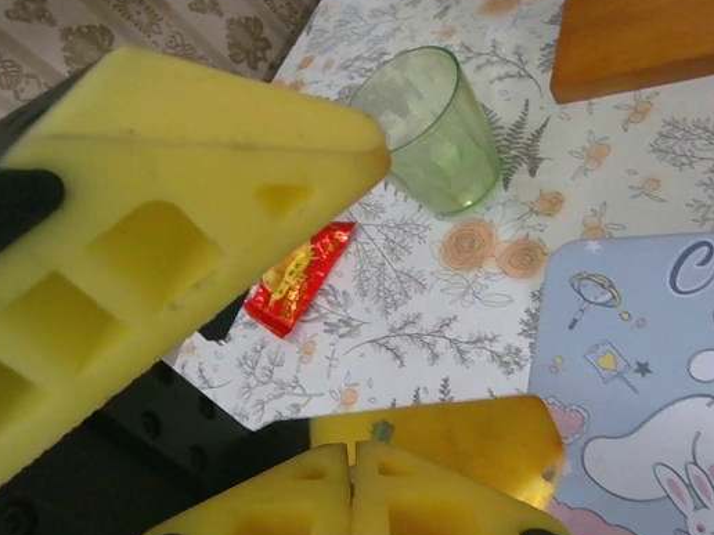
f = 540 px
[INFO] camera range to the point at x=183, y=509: 115mm
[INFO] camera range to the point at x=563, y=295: 230mm
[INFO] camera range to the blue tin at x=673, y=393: 191mm
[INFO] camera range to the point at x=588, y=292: 224mm
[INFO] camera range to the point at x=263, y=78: 722mm
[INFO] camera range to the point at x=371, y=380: 361mm
